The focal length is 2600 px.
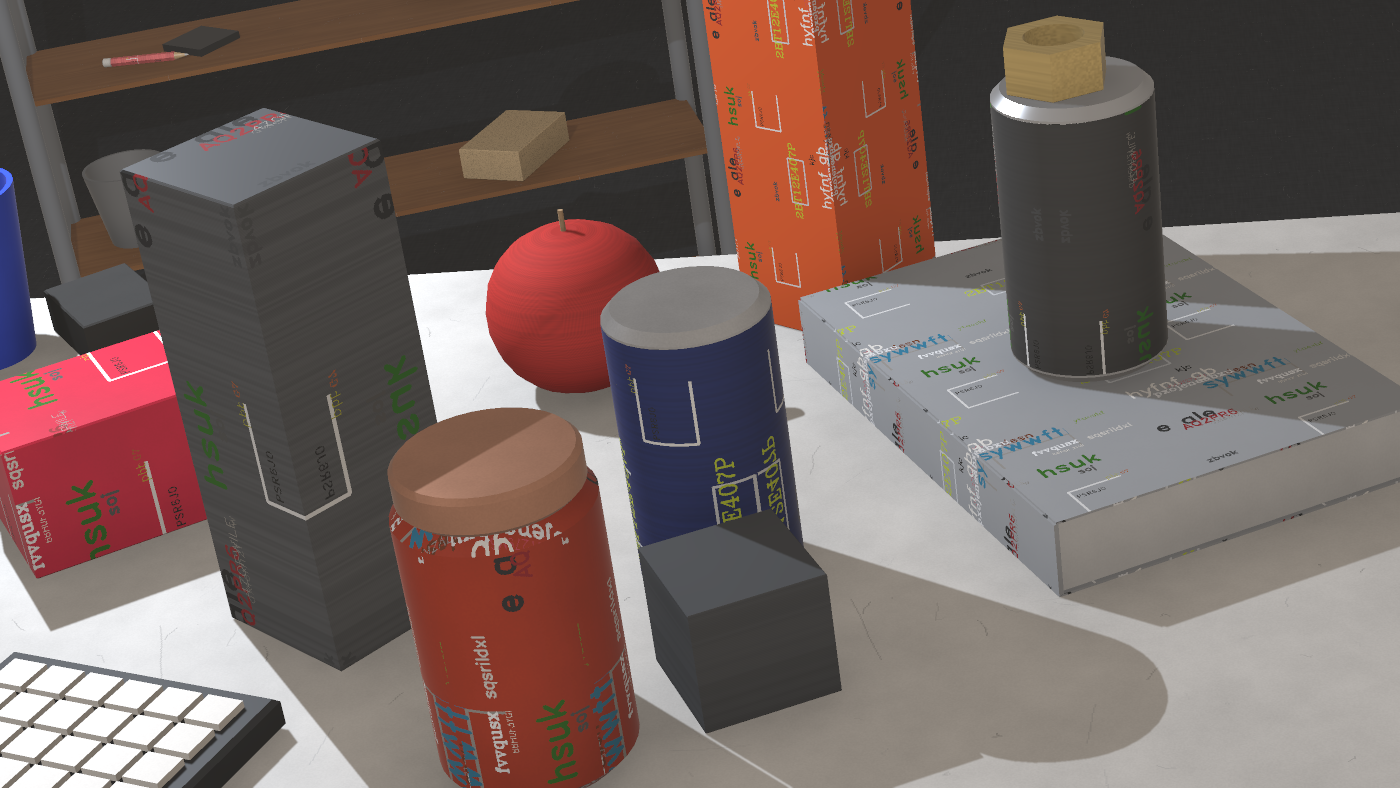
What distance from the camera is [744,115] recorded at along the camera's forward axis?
3.925 ft

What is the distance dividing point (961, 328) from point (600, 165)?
152.1 cm

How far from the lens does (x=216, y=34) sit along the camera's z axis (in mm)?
2555

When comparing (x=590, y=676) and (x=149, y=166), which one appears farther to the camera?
(x=149, y=166)

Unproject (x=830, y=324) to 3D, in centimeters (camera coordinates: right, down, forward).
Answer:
(5.8, -3.1, 116.1)

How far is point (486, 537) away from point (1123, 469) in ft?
0.902

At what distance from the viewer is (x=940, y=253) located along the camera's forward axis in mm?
1291

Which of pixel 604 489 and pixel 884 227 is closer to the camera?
pixel 604 489

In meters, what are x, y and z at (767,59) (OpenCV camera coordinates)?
(0.030, -0.150, 1.171)

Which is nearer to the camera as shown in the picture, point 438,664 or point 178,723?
point 438,664

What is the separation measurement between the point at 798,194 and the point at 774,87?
0.171 ft

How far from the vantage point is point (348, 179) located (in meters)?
0.963

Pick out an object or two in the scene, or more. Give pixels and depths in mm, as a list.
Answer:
- jar (512, 600): 881 mm
- nut (1055, 59): 1025 mm

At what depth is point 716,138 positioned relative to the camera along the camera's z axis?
8.603 ft

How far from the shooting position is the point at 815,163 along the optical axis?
117.9cm

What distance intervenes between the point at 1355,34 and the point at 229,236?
2488 millimetres

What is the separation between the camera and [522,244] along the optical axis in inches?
46.61

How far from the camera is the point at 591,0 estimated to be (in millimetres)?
3701
